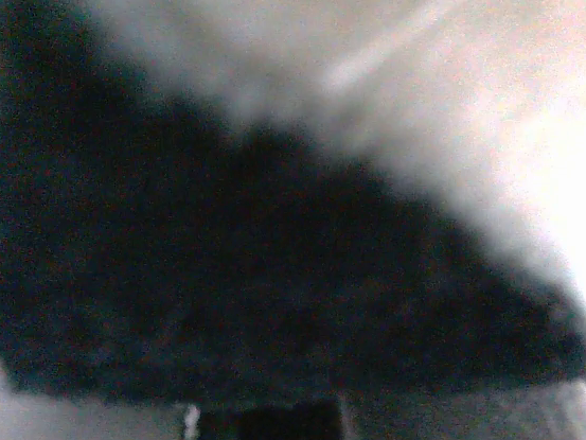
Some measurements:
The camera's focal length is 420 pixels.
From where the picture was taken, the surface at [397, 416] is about 3.1 cm away.
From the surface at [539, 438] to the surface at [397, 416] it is 1.0 cm.
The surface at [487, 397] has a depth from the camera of 3.2 cm.
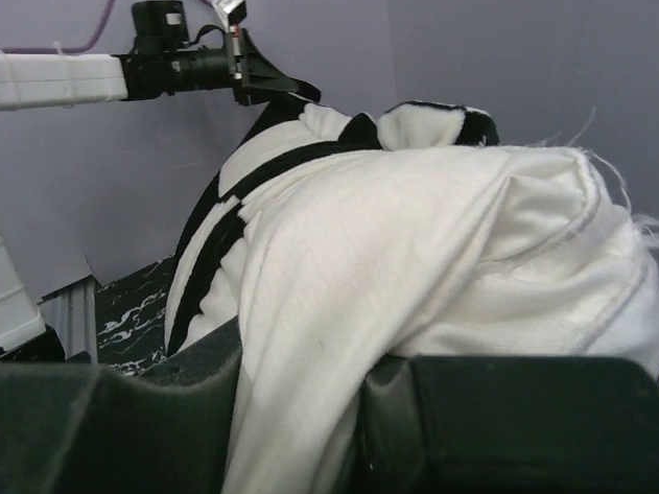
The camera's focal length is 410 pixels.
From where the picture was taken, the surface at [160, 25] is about 56.7 cm away.
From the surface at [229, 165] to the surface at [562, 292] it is 38.7 cm.
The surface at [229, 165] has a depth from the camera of 43.9 cm.
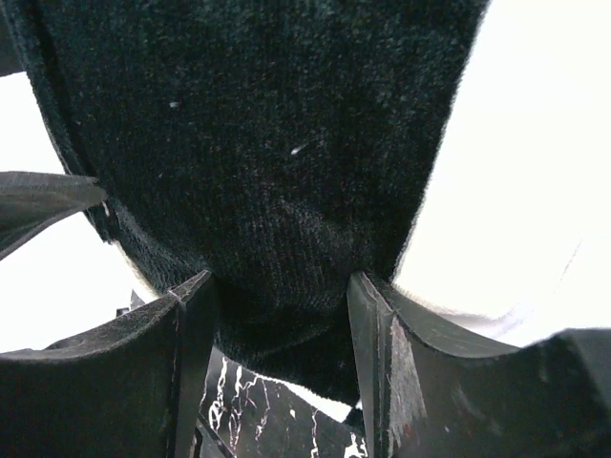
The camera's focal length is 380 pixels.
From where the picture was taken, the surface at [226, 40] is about 12.1 cm away.
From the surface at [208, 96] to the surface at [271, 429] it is 34.0 cm.
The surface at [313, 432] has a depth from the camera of 32.3 cm.
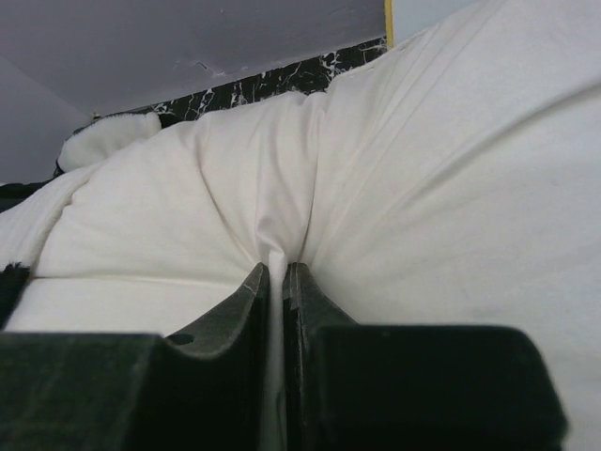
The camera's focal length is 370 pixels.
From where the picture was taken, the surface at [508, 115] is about 15.3 cm away.
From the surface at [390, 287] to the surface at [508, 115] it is 8.7 cm.
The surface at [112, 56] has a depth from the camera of 60.6 cm.
